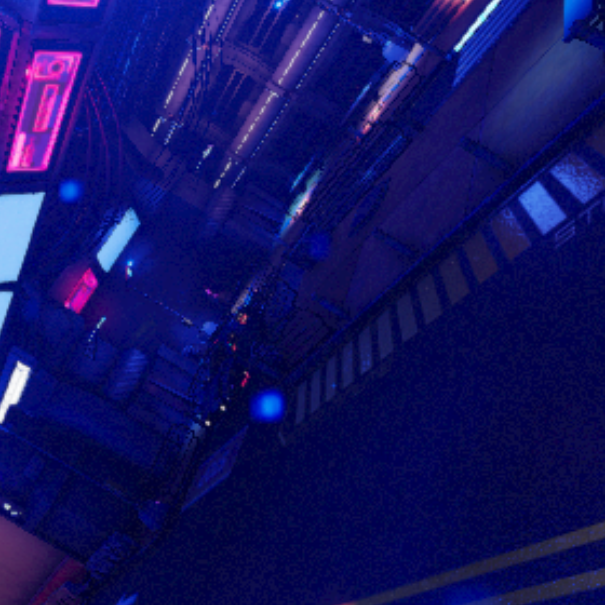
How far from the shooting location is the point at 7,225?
18.1 m

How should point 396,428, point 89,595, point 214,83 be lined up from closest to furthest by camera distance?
point 396,428
point 89,595
point 214,83

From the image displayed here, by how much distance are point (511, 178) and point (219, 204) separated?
26.3m

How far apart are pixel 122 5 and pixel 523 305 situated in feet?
70.3

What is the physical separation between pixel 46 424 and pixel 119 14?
17.4 metres

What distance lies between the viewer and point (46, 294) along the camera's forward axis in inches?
1176

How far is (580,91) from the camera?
1332 centimetres

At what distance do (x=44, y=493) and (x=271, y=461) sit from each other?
1410cm

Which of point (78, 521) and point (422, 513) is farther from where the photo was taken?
point (78, 521)

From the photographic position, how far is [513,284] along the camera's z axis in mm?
11917

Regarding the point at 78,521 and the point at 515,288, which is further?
the point at 78,521

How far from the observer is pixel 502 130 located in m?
15.7

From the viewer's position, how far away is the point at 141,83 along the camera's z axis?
34035 mm

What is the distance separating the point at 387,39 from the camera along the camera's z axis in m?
33.1

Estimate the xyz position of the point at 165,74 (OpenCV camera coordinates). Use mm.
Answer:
(-7733, -12628, 37074)

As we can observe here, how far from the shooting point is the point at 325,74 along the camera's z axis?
35422mm

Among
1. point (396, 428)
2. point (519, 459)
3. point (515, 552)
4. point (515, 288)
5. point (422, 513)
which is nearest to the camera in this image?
point (515, 552)

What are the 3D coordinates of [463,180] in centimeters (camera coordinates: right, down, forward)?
(330, -270, 1615)

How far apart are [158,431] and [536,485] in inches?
872

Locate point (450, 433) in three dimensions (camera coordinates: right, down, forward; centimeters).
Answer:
(203, 191, 1099)

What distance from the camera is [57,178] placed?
17502mm

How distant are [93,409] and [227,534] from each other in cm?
1225

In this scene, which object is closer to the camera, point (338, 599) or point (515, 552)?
point (515, 552)
